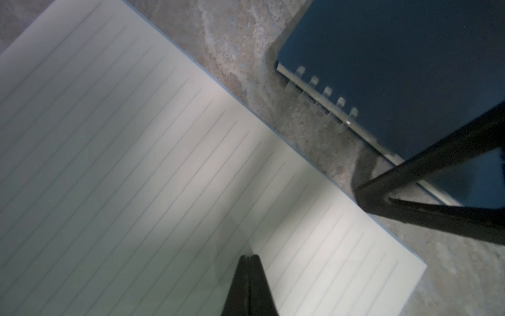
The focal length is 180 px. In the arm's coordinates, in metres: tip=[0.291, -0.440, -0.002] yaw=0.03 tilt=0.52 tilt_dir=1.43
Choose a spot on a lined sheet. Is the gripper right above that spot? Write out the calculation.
Lined sheet: at (151, 183)
Going straight down, the gripper lands at: (249, 258)
Offset right in the picture ≈ -0.053 m
Offset up in the picture ≈ 0.040 m
Picture right, in the arm's axes = (cos(yaw), sin(yaw)) = (cos(0.03), sin(0.03)) = (1.000, 0.030)
Picture up, in the arm's axes = (-sin(yaw), cos(yaw)) = (-0.030, 1.000)
Move = offset right × picture right + offset up × picture up = -0.053 × (1.000, 0.030) + 0.040 × (-0.030, 1.000) = (-0.054, 0.038) m
Goal = tip + move = (0.291, -0.440) + (-0.054, 0.038) = (0.237, -0.402) m
Length of the move = √((-0.054)² + 0.038²) = 0.066 m
Lined up (within 0.02 m)? 0.066 ≥ 0.02, so no
